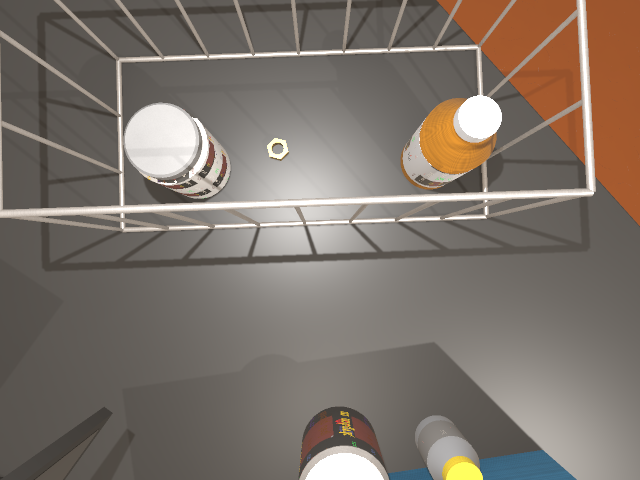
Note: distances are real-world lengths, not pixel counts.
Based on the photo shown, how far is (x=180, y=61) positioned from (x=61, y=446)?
372mm

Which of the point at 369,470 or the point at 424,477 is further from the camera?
the point at 424,477

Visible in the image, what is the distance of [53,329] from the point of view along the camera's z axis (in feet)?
1.63

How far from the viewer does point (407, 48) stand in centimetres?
49.8

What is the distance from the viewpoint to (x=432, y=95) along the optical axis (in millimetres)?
503

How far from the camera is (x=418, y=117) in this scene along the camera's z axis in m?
0.50

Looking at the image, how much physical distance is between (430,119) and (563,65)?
3.701 ft

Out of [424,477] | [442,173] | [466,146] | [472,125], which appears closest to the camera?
[472,125]

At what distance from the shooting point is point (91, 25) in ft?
1.66

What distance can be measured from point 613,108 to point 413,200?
4.143 ft

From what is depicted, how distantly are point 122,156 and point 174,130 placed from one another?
0.493ft

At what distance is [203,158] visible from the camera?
1.290 ft

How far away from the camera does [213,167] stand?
0.43m

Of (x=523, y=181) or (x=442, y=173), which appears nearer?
(x=442, y=173)

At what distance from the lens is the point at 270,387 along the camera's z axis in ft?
1.62

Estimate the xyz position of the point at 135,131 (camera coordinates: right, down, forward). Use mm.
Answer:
(-141, -83, 375)

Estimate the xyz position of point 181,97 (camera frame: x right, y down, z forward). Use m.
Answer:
(-0.142, -0.146, 0.503)
